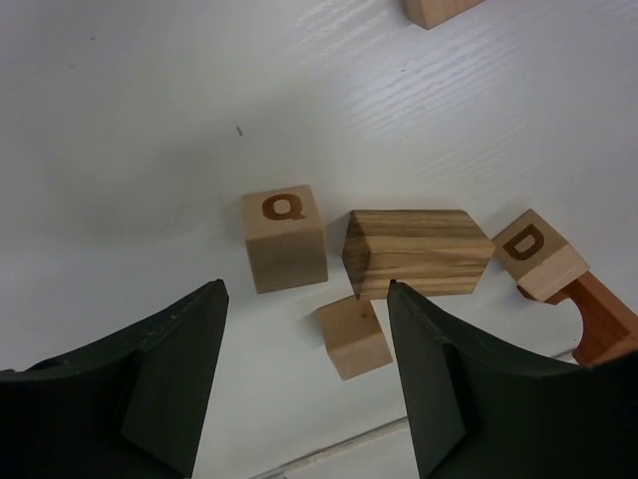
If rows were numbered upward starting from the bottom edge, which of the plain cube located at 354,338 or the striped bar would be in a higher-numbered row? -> the striped bar
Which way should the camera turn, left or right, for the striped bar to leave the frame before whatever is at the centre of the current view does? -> left
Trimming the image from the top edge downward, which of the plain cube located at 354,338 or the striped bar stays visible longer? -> the plain cube
